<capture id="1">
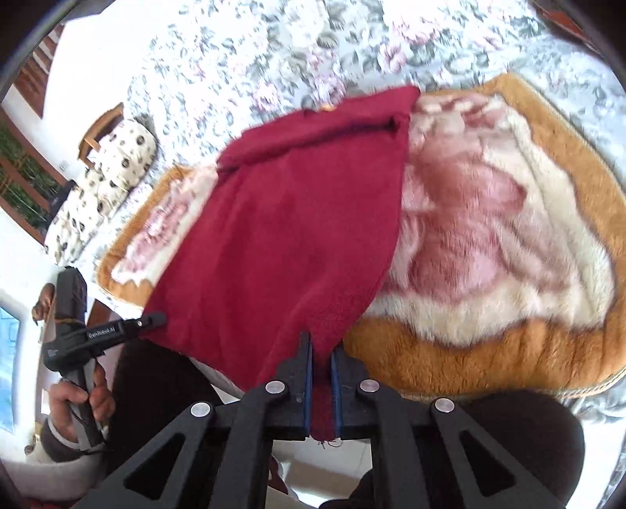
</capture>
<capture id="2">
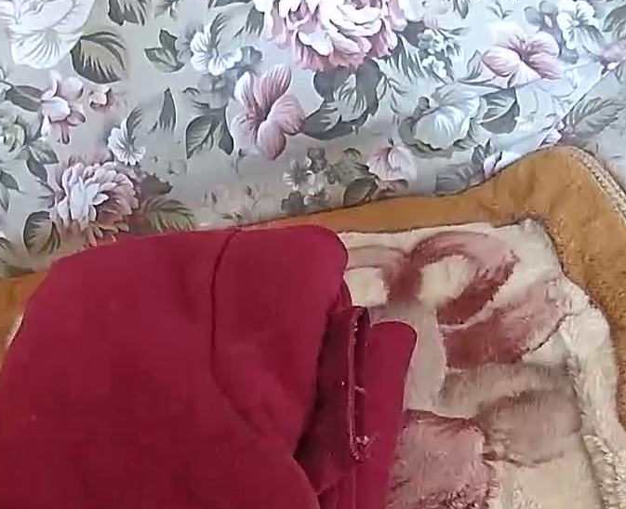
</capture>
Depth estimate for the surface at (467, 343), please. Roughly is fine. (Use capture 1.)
By my estimate, the surface at (467, 343) is 13 cm from the camera.
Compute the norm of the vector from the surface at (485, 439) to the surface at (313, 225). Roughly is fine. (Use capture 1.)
In the real scene, the surface at (485, 439) and the surface at (313, 225) are separated by 21 cm, point to point.
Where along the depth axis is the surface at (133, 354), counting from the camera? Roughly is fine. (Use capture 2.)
Relative to the camera, the surface at (133, 354) sits at a depth of 22 cm.
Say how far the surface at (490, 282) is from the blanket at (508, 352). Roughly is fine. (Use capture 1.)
The Euclidean distance from the surface at (490, 282) to the blanket at (508, 352) measures 5 cm.
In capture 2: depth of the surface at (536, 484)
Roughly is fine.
The z-distance from the camera to the surface at (536, 484) is 22 cm.
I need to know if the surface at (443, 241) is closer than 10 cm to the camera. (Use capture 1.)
no
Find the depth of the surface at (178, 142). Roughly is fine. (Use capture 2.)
From the lens, the surface at (178, 142) is about 43 cm away.
